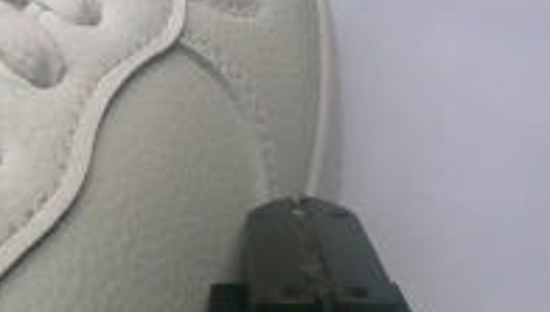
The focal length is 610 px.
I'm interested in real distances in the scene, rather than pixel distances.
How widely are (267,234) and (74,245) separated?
0.029 metres

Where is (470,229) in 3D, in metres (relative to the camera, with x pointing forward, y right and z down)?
(0.155, 0.049, 0.019)

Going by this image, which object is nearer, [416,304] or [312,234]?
[312,234]

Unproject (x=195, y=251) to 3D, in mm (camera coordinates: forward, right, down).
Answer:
(95, -13, 15)

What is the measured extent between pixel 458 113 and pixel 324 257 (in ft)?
0.320

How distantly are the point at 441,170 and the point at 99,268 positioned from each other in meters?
0.106

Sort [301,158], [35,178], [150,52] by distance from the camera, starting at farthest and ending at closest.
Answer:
[301,158]
[150,52]
[35,178]

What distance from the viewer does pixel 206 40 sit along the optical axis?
0.120 meters

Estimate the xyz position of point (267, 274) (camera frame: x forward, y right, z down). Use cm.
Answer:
(8.2, -0.1, 1.6)

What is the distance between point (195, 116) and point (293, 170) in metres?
0.029

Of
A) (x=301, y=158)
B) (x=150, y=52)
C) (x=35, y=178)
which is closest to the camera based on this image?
(x=35, y=178)

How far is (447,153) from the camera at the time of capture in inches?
6.50

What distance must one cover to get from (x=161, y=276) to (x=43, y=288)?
0.018m

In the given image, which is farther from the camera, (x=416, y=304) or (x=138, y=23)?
(x=416, y=304)

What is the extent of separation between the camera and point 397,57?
0.591ft

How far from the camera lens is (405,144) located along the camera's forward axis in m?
0.167

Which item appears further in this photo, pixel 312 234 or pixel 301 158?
pixel 301 158

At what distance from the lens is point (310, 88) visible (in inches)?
5.74

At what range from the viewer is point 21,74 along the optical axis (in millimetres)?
90

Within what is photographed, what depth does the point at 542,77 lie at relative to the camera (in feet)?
0.575

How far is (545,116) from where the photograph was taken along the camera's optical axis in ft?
0.556

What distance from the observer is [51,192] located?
0.082m
